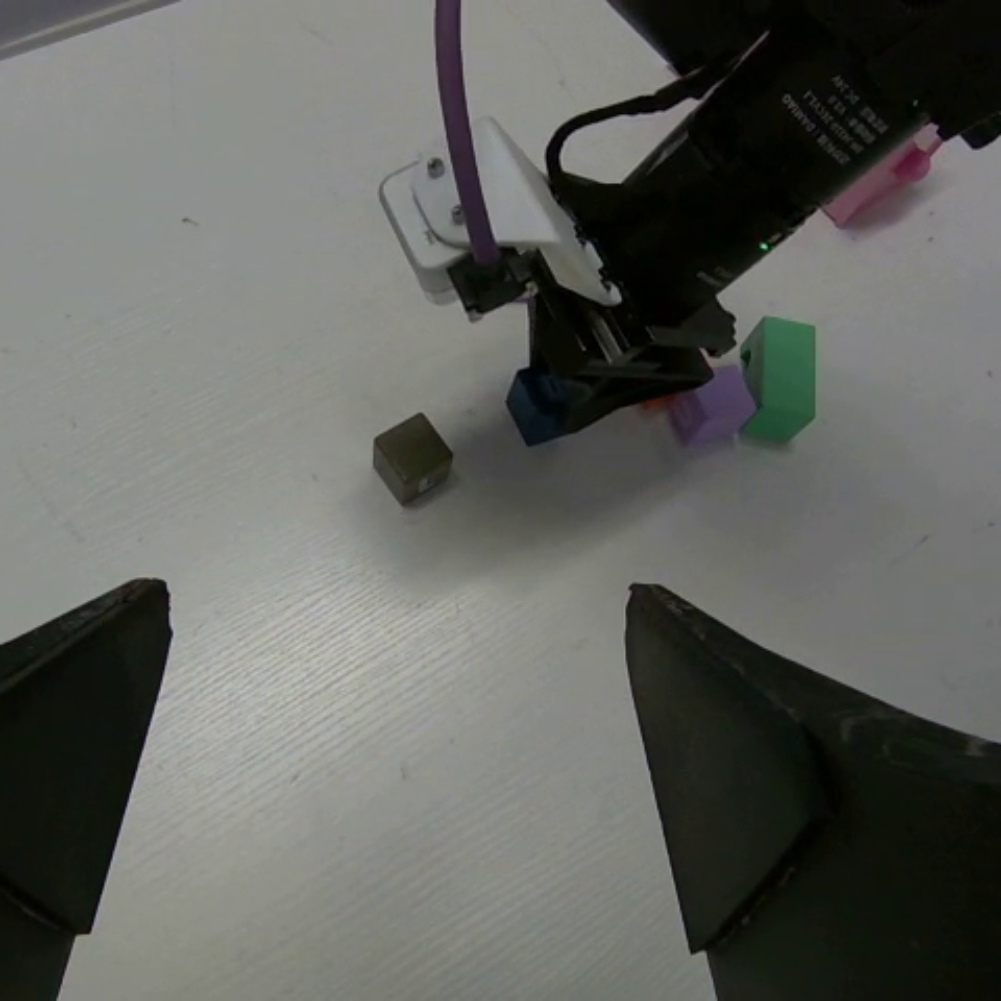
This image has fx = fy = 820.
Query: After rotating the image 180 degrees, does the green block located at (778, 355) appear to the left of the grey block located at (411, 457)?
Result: yes
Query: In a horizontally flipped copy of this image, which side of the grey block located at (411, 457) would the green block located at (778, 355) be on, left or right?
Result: left
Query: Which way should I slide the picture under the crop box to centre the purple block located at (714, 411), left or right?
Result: left
